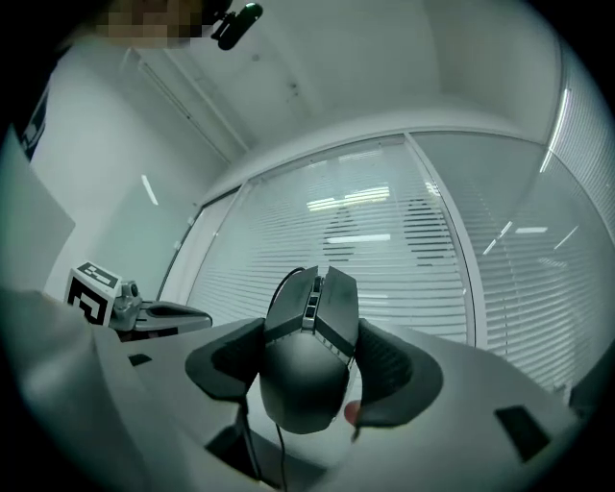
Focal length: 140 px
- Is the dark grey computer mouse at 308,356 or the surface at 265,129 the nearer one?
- I'd say the dark grey computer mouse at 308,356.
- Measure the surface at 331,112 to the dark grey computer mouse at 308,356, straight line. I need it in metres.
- They're about 2.30 metres apart.
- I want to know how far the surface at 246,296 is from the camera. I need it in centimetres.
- Close to 62 centimetres.
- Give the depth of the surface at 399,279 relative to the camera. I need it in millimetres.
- Around 397 millimetres.
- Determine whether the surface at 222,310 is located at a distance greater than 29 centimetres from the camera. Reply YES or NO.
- YES.
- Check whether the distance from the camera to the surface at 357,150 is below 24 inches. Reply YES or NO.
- NO.
